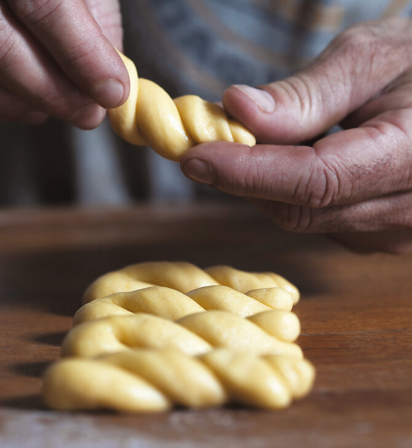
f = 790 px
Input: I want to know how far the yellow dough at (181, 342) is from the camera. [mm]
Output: 264 millimetres
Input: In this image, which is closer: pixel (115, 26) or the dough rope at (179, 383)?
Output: The dough rope at (179, 383)
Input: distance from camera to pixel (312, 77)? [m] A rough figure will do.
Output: 0.35 metres
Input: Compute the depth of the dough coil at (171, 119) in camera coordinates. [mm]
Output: 317 millimetres
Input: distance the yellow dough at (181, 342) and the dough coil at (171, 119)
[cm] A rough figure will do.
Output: 10 centimetres
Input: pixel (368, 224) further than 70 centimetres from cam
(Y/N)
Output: N
